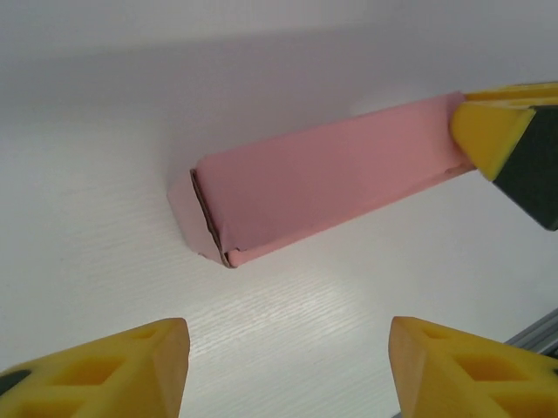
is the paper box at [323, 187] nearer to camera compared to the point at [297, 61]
Yes
